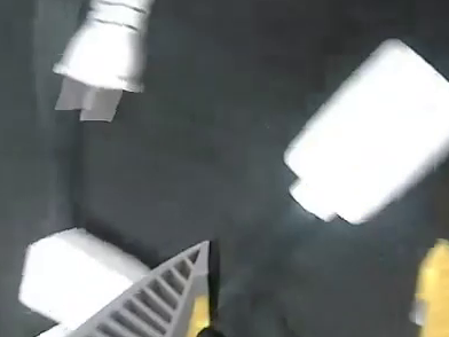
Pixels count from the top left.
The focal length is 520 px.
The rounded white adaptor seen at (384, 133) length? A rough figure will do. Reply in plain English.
Roughly 6 centimetres at its longest.
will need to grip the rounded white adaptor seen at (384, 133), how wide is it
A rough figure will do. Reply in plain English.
I'd estimate 4 centimetres.
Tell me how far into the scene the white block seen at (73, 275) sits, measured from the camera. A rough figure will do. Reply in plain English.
Roughly 21 centimetres from the viewpoint.
